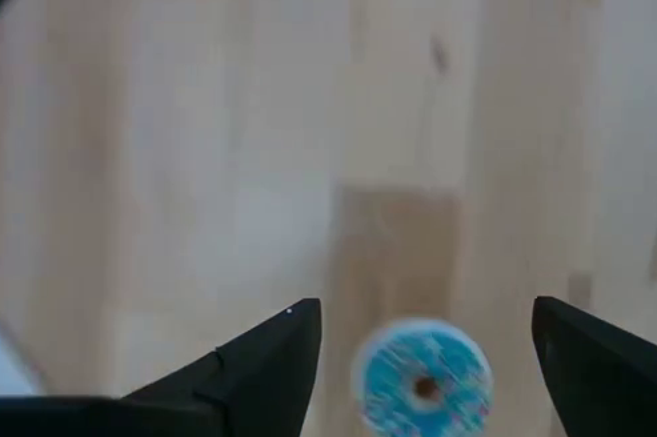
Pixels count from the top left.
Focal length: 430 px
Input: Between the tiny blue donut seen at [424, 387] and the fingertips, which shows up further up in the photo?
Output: The fingertips.
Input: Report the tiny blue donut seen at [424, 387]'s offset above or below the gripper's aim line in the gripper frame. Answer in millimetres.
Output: Down 43 mm.
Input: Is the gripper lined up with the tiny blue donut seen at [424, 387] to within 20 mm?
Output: no
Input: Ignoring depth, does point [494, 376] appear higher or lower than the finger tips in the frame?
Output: Lower.
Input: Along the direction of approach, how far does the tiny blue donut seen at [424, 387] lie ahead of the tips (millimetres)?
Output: 28 mm.
